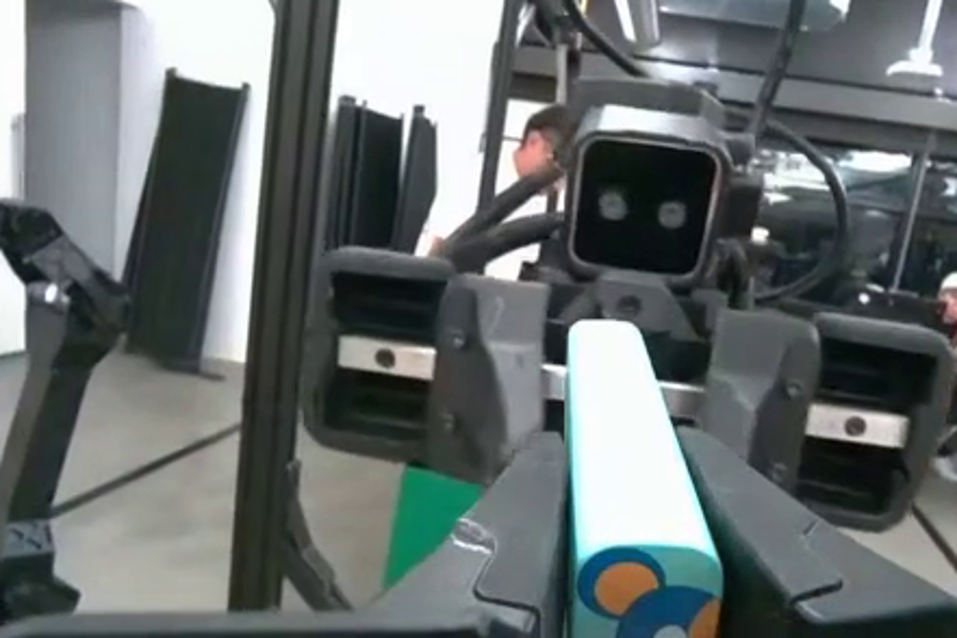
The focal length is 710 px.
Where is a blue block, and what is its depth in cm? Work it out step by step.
Pixel: (647, 571)
Edge pixels: (574, 529), (707, 528)
Size in pixels = sqrt((707 - 574)^2 + (529 - 528)^2) = 133 px
True size: about 1.4 cm
Distance from the camera = focal length * true size / size in pixels = 710 * 1.4 / 133 = 7.5 cm
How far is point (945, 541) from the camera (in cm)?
354.5
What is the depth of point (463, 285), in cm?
19.7
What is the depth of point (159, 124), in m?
4.118
